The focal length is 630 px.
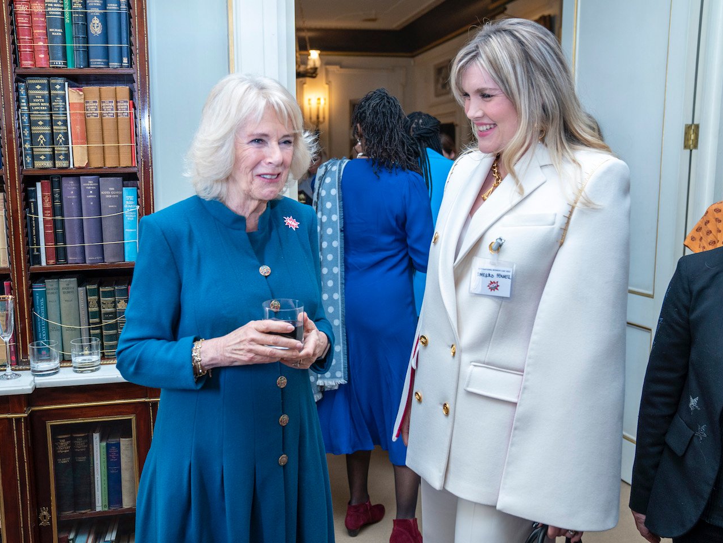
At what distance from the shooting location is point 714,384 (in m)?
1.22

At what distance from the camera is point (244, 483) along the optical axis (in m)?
1.40

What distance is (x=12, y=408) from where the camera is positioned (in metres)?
2.22

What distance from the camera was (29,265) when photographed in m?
2.38

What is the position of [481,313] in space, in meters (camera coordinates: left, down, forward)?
(-0.25, 0.09, 1.33)

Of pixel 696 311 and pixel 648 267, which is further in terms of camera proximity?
pixel 648 267

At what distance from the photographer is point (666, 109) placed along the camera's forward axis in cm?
295

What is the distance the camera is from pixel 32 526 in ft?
7.49

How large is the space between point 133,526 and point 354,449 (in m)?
0.96

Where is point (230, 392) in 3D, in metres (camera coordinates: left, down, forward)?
(0.29, 0.27, 1.40)

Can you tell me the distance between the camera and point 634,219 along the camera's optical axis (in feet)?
10.7

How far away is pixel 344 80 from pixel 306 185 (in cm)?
459

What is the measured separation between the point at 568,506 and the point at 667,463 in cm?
26

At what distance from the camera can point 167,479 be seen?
4.58 feet

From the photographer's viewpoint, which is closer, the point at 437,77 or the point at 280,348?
the point at 280,348

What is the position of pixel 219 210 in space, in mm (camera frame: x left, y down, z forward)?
(330, -142, 1456)

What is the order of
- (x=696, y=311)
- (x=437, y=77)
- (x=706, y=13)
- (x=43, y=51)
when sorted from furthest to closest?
(x=437, y=77) > (x=706, y=13) > (x=43, y=51) > (x=696, y=311)

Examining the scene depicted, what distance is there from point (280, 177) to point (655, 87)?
7.66 ft

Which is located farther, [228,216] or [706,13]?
[706,13]

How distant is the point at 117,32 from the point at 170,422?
1.62 metres

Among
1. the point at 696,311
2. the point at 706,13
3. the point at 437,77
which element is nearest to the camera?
the point at 696,311

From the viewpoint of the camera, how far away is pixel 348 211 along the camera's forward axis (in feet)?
8.90

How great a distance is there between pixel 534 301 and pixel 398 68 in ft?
28.3
